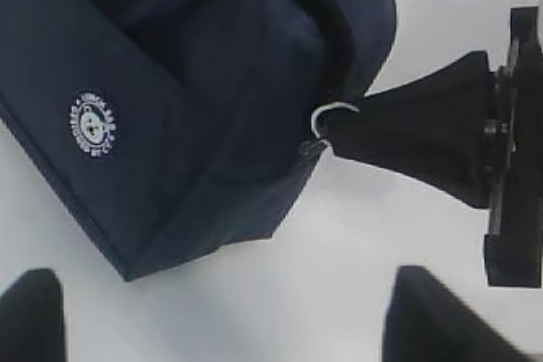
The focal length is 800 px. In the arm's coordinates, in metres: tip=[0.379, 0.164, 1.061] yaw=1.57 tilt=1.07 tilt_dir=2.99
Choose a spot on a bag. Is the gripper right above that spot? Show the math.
Bag: pixel (162, 43)
Spot straight below the gripper: below the image
Error right in the image ≈ 0.017 m
Error up in the image ≈ 0.221 m
Image right, in the arm's axes = (cos(yaw), sin(yaw)) = (cos(1.57), sin(1.57)) = (0.001, 1.000)
Image up, in the arm's axes = (-sin(yaw), cos(yaw)) = (-1.000, 0.001)
Move = error right · image right + error up · image up = 0.017 · (0.001, 1.000) + 0.221 · (-1.000, 0.001) = (-0.221, 0.017) m
Goal = tip + move = (0.379, 0.164) + (-0.221, 0.017) = (0.158, 0.181) m
Distance to move = √((-0.221)² + 0.017²) = 0.222 m
Lined up (within 0.02 m)? 0.222 ≥ 0.02, so no
